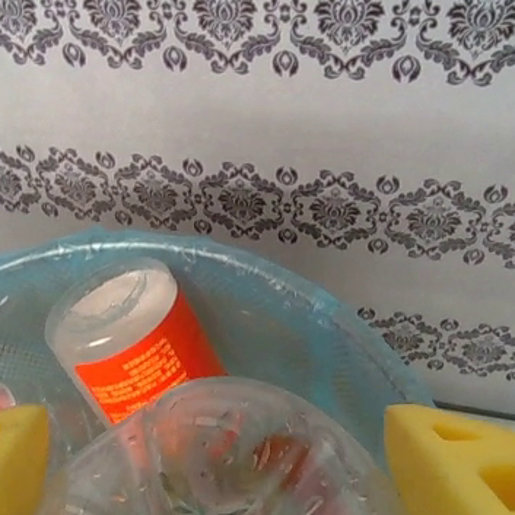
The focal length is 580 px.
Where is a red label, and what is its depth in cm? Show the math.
Position in the image: (174, 355)
Edges: (94, 399), (202, 332)
Span in the image = √((202 − 94)² + (399 − 332)²) = 127 px
Real span ≈ 5.1 cm
Distance = focal length × real span / span in the image = 580 × 5.1 / 127 = 23.3 cm
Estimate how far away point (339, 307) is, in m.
0.228
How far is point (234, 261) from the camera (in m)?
0.245
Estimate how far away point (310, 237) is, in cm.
38.7
